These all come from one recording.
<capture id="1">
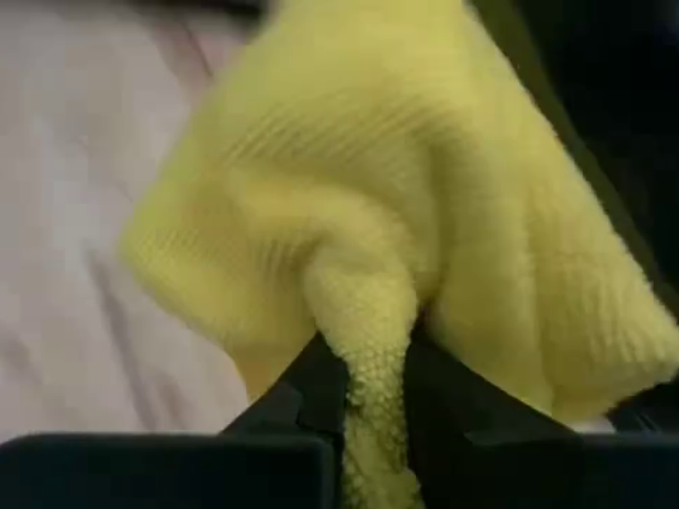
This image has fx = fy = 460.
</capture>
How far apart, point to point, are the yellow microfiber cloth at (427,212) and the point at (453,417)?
4.3cm.
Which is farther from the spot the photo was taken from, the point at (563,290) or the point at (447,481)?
The point at (563,290).
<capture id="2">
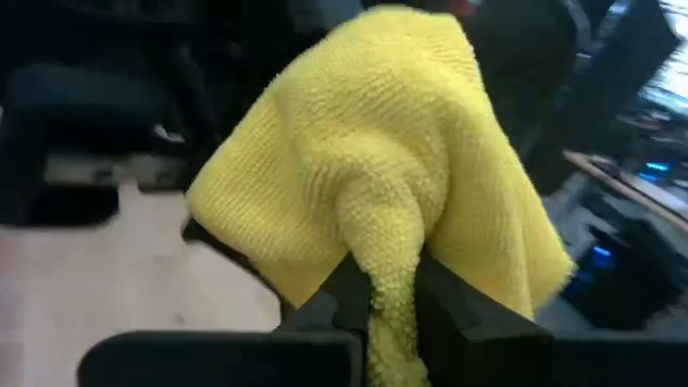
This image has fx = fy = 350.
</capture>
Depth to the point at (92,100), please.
10.0cm.
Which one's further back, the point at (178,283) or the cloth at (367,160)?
The point at (178,283).
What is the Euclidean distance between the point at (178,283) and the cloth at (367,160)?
41.3cm.
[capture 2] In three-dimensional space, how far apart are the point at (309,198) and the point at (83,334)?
36.9cm.
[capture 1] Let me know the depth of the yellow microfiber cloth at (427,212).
9.2cm.
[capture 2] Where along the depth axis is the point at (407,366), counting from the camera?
7.9cm.
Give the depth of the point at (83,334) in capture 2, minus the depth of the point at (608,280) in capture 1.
25.3cm.
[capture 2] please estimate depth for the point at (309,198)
10.4cm.
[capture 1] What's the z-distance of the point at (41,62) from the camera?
39.4cm.
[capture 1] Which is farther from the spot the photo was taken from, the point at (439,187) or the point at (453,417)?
The point at (439,187).
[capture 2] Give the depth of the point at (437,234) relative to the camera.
10.3cm.
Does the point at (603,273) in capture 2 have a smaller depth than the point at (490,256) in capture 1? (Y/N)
N.
